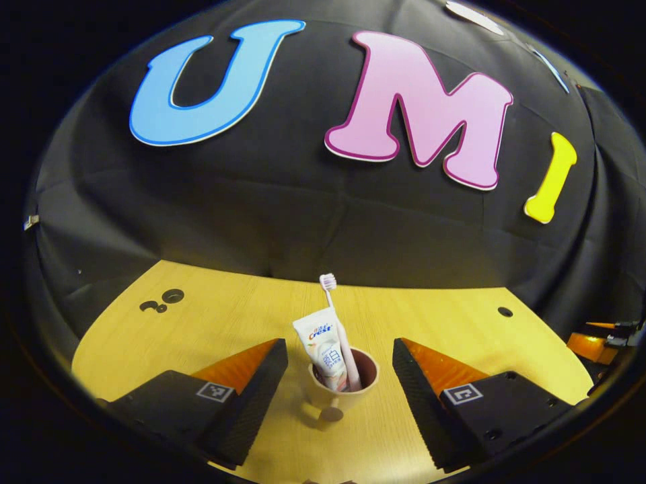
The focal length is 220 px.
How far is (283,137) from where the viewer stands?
0.313 m

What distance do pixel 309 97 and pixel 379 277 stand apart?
1.471ft

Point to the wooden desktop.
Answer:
(229, 323)

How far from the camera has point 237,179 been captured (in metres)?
0.349

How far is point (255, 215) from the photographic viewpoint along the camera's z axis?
1.289 ft

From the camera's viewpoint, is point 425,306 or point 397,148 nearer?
point 397,148

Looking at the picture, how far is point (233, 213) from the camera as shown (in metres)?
0.389

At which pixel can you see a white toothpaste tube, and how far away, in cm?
(324, 346), 18.0 cm

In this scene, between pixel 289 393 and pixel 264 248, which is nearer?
pixel 289 393

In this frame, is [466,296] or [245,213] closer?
[245,213]

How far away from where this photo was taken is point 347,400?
167 mm

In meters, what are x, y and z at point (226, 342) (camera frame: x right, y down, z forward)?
(-0.161, 0.182, 0.290)

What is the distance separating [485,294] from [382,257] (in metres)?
0.396

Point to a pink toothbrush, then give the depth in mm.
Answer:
[348,360], 188 mm

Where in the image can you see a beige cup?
(344,390)

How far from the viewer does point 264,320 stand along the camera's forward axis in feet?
1.176

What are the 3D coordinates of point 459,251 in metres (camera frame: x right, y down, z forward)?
(0.319, 0.023, 0.434)

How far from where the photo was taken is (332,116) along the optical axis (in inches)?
11.57

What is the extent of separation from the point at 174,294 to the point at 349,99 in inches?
20.85

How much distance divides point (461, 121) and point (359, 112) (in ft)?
0.623

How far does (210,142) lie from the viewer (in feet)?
1.002
